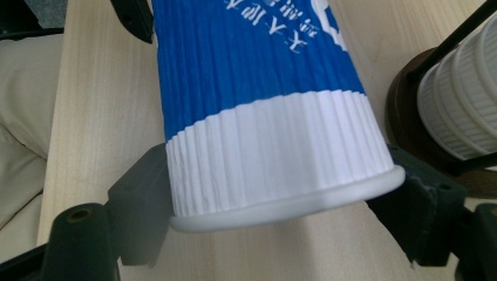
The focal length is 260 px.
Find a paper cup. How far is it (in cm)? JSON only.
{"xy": [278, 155], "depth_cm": 5.3}
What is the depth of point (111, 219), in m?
0.066
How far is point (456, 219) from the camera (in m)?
0.064
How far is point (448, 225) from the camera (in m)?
0.064
